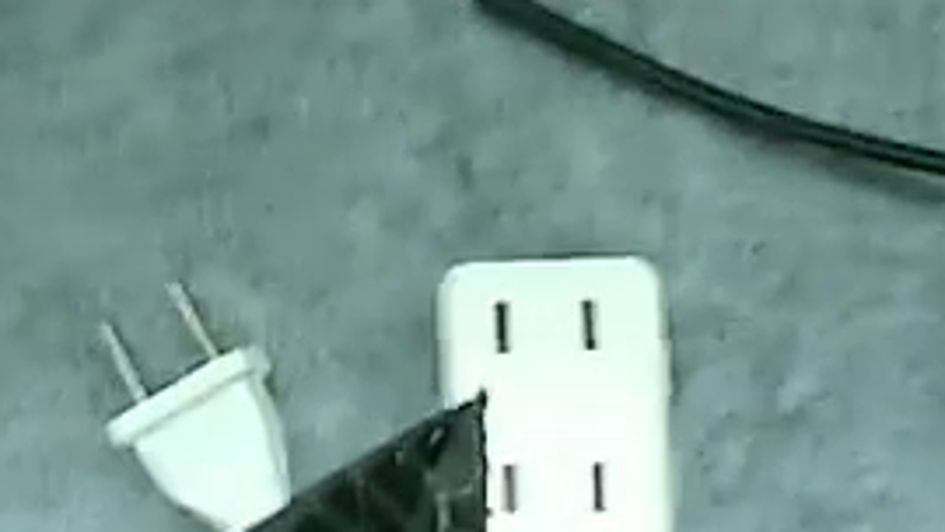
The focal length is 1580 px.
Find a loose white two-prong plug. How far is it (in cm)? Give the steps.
Position in the image: (194, 414)
Opposite edges: (142, 466), (258, 350)
Span in the image = sqrt((258 - 142)**2 + (466 - 350)**2) = 164 px
True span ~ 2.4 cm
Distance from the camera = focal length * true span / span in the image = 1580 * 2.4 / 164 = 23.1 cm
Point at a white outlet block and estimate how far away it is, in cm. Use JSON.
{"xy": [551, 435], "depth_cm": 21.8}
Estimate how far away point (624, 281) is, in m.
0.220
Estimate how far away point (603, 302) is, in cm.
22.0
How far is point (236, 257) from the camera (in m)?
0.246
